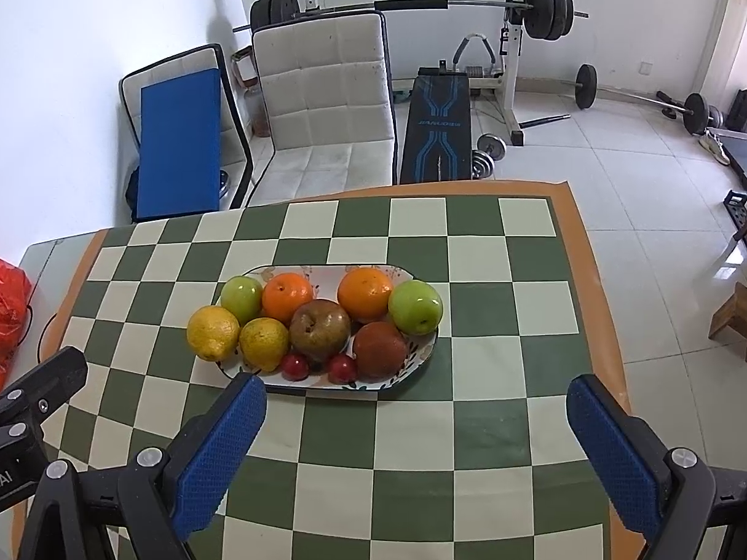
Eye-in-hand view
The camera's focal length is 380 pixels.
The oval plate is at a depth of 46.0 cm.
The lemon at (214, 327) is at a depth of 35.5 cm.
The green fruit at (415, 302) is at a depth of 37.8 cm.
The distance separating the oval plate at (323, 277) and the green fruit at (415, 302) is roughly 14.2 cm.
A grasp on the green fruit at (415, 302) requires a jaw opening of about 5.5 cm.
